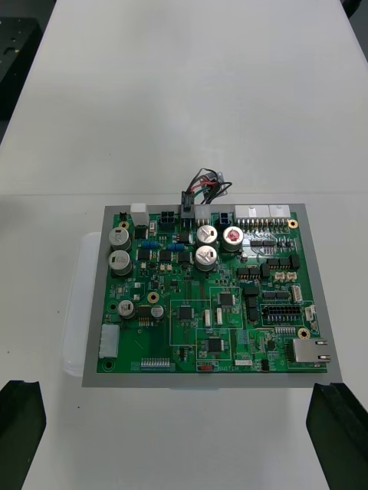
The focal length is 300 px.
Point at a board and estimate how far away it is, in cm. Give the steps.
Location: (258, 305)
Endpoints: (105, 292), (312, 294)
Apparent size = sqrt((312 - 105)^2 + (294 - 292)^2) = 207 px
True size ≈ 17.3 cm
Distance from the camera = focal length * true size / apparent size = 300 * 17.3 / 207 = 25.1 cm
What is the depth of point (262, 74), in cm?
61.3
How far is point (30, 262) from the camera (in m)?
0.423
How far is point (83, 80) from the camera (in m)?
0.620
